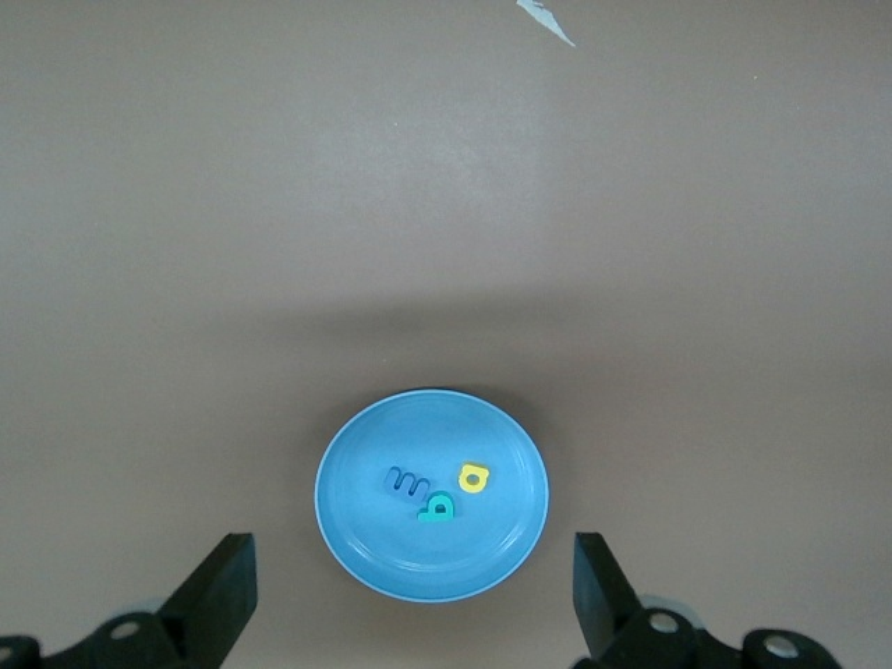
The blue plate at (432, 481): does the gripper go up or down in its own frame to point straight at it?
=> In the gripper's frame, pointing straight at the blue plate at (432, 481) requires the gripper to move down.
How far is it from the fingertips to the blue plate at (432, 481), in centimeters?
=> The separation between the fingertips and the blue plate at (432, 481) measures 31.5 centimetres.
